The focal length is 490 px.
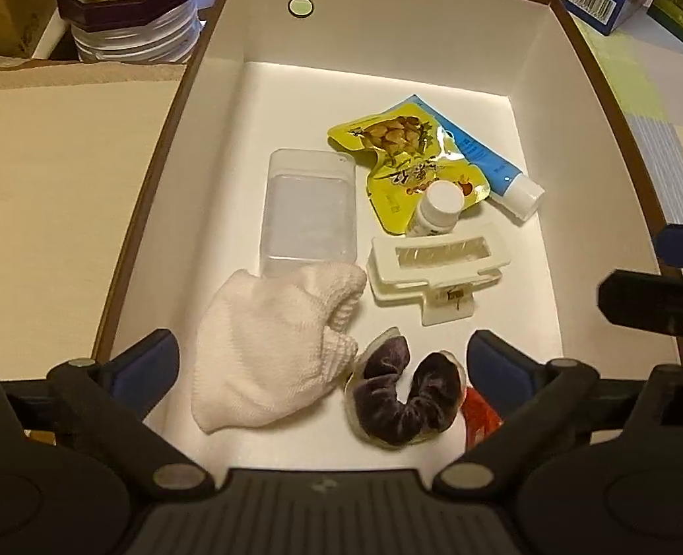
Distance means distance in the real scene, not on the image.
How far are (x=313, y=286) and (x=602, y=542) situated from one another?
0.20 metres

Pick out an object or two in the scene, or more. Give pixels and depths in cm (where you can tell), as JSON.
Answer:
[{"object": "clear rectangular plastic case", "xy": [310, 210]}, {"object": "dark purple velvet scrunchie", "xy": [398, 409], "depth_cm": 23.4}, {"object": "white knitted cloth glove", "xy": [270, 346], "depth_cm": 22.4}, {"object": "crinkled yellow foil snack pouch", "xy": [403, 167], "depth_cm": 33.0}, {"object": "brown-edged white cardboard box", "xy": [390, 36], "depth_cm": 35.4}, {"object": "red foil candy wrapper", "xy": [480, 415]}]

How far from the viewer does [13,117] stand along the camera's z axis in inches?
26.29

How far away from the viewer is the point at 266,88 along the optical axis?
0.37 meters

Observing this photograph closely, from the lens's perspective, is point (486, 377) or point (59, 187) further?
point (59, 187)

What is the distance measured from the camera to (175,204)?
8.82 inches

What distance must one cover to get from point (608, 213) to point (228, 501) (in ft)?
0.88

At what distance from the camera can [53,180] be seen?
62.4cm

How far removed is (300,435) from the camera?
25.4 cm

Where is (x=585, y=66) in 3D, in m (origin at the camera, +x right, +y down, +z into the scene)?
(0.164, -0.134, 0.276)

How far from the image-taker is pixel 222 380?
23.2cm

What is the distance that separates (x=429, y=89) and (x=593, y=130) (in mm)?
166

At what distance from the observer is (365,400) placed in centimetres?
23.3

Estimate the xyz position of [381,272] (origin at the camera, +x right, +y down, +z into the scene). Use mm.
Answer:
(22, -3, 278)

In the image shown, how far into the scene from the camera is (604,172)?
258 millimetres

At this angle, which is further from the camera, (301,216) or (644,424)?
(301,216)

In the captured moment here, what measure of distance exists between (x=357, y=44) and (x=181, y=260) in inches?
9.12

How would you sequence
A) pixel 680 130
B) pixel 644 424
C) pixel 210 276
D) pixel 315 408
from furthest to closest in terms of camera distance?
pixel 680 130
pixel 210 276
pixel 315 408
pixel 644 424
